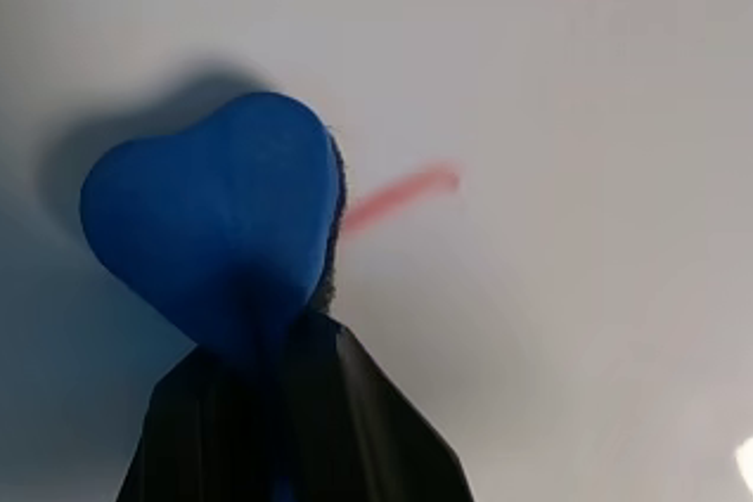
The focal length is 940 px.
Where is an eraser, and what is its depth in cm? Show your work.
Position in the image: (216, 211)
Endpoints: (152, 304), (315, 116)
Span in pixels = sqrt((315 - 152)^2 + (304 - 116)^2) = 249 px
Real span ≈ 3.5 cm
Depth = focal length * real span / span in pixels = 940 * 3.5 / 249 = 13.2 cm
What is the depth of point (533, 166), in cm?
14.9
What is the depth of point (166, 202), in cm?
13.0
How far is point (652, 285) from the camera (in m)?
0.149
